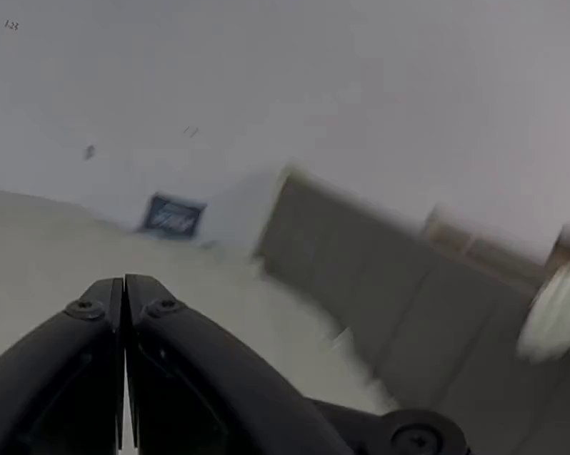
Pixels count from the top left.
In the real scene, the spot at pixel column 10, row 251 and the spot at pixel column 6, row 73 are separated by 59 centimeters, point to point.
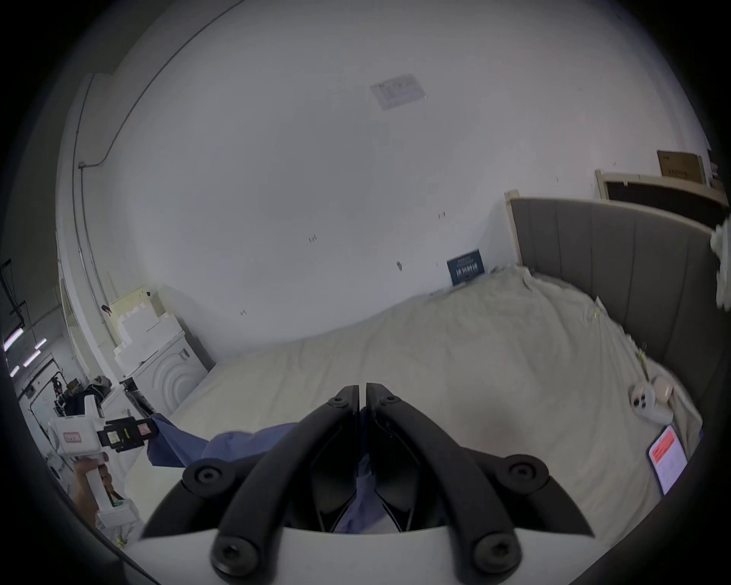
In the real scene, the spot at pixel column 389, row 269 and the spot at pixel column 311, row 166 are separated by 63 centimeters, point to point.
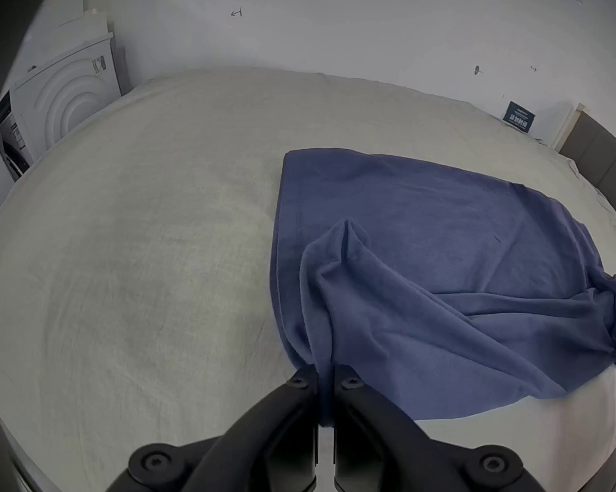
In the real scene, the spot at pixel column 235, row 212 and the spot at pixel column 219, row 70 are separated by 90 centimeters, point to point.
